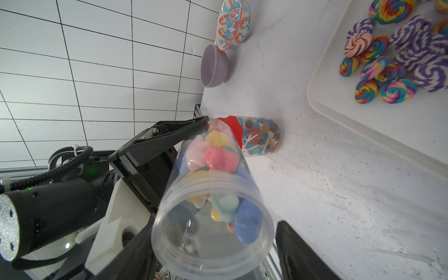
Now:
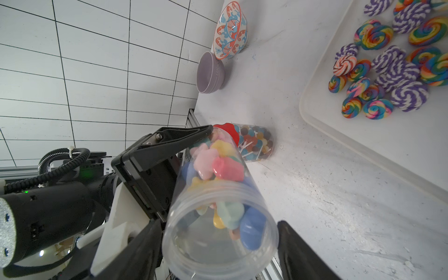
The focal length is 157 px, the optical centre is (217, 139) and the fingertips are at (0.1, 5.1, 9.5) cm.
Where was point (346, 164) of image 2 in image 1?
[361, 155]
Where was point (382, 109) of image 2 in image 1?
[403, 91]
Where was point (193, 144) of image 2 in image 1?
[188, 136]
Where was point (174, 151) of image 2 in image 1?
[169, 144]
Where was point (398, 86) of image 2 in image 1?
[422, 62]
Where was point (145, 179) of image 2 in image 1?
[143, 174]
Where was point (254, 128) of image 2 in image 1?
[259, 120]
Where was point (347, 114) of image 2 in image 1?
[361, 99]
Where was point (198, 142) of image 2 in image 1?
[193, 134]
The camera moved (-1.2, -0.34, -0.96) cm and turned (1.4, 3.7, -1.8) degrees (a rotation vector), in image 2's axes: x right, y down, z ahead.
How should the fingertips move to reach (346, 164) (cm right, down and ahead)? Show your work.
In image 1: (361, 155)
Lens distortion: small
Corrected for the turn = (361, 155) rotated by (-1.4, -3.7, 1.8) degrees = (343, 162)
Disparity in x = 343 - 346 = -3 px, too small to triangulate
Depth by eye ~ 22.4 cm
Right of the camera ~ 18.5 cm
Down from the camera ~ 3.3 cm
Offset = (right, down, depth) - fingertips = (18.5, 3.3, 22.4) - (0.1, 5.1, 9.5) = (18.4, -1.8, 12.9) cm
Between the fingers? no
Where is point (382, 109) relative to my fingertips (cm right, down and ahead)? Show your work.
In image 1: (403, 91)
Lens distortion: small
Corrected for the turn = (403, 91) rotated by (-1.4, -3.7, 1.8) degrees = (380, 104)
Disparity in y = 104 - 109 = -5 px, too small to triangulate
Depth by eye ~ 18.5 cm
Right of the camera = (x - centre x) * depth / focal length = (382 - 217) * 18.5 / 157 = 19.4 cm
Down from the camera = (y - centre y) * depth / focal length = (109 - 139) * 18.5 / 157 = -3.5 cm
Offset = (right, down, depth) - fingertips = (19.4, -3.5, 18.5) - (0.1, 5.1, 9.5) = (19.3, -8.6, 9.0) cm
Between the fingers? no
